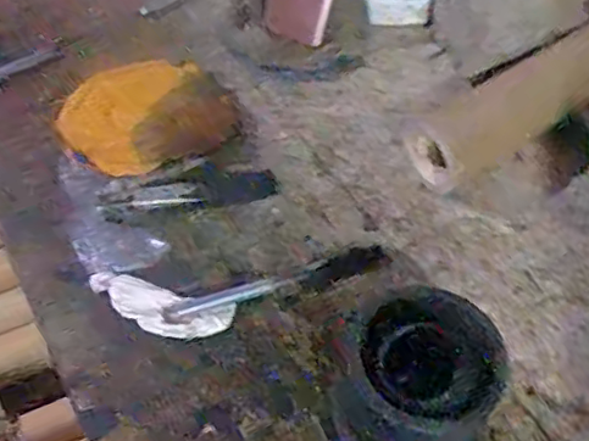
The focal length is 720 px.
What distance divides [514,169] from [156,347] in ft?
1.236

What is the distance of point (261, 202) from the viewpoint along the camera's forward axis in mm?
653

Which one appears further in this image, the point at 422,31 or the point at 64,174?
the point at 422,31

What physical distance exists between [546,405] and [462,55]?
0.380 meters

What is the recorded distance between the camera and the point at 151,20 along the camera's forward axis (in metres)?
0.819

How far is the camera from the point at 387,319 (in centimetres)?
56.6

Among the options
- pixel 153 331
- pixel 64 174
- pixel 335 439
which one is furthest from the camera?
pixel 64 174

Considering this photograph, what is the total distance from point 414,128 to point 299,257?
0.210 meters

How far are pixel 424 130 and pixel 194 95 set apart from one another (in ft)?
0.772

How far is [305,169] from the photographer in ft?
2.257

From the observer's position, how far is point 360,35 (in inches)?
31.72

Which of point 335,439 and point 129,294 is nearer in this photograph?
point 335,439

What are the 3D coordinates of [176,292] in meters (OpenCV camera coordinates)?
(-0.096, 0.059, 0.585)

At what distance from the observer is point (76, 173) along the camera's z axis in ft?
2.156

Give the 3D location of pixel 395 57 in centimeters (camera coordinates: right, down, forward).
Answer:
(11.2, -17.9, 78.5)

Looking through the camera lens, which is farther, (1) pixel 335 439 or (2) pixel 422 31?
(2) pixel 422 31

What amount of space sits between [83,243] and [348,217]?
9.11 inches

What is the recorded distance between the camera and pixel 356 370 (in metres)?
0.540

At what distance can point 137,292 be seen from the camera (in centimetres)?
58.2

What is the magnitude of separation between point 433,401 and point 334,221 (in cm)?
19.1

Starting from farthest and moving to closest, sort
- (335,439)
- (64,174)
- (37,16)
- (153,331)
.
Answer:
(37,16) > (64,174) > (153,331) > (335,439)

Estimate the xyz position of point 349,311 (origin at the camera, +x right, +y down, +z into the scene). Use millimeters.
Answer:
(44, 73, 572)

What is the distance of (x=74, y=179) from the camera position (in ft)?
2.139
